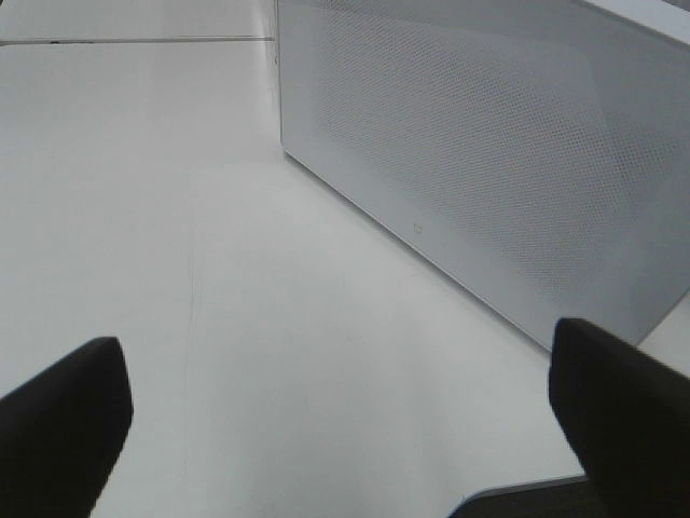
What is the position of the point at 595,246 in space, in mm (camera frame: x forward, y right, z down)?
(325, 153, 7)

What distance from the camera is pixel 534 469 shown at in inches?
13.96

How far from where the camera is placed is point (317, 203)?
506 millimetres

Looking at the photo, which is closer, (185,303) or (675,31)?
(675,31)

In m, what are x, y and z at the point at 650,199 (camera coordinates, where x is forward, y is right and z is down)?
(0.285, 0.163, -0.019)

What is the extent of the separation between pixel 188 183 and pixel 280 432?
10.22 inches

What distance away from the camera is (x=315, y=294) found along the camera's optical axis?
17.18 inches

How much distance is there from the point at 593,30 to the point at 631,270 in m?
0.139

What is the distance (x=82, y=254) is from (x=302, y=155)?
0.215m

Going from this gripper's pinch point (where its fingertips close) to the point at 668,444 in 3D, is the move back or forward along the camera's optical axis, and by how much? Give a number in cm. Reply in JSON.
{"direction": "back", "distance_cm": 3.8}

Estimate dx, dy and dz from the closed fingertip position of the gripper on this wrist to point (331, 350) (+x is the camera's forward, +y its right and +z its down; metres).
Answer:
(0.282, -0.009, 0.055)

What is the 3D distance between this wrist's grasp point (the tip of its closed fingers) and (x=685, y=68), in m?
0.224

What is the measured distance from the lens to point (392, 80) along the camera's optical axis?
380 millimetres

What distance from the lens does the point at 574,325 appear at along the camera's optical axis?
113mm

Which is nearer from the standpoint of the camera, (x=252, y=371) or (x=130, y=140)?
(x=252, y=371)

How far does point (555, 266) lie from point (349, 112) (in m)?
0.198

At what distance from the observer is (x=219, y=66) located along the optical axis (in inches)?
25.58

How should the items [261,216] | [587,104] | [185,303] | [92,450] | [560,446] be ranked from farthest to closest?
1. [261,216]
2. [185,303]
3. [560,446]
4. [587,104]
5. [92,450]

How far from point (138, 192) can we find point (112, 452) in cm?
42.2

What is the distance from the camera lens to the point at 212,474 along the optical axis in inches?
13.36

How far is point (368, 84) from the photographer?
0.402m

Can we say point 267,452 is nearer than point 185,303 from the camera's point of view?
Yes

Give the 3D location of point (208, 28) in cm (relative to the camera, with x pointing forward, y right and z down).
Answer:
(70.7, -17.7, -27.3)

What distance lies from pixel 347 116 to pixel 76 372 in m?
0.365

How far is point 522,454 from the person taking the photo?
360 millimetres

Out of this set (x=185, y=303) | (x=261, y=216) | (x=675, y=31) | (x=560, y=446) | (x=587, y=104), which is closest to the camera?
(x=675, y=31)

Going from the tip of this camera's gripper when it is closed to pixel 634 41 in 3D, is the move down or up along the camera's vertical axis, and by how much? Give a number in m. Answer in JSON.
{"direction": "up", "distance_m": 0.123}
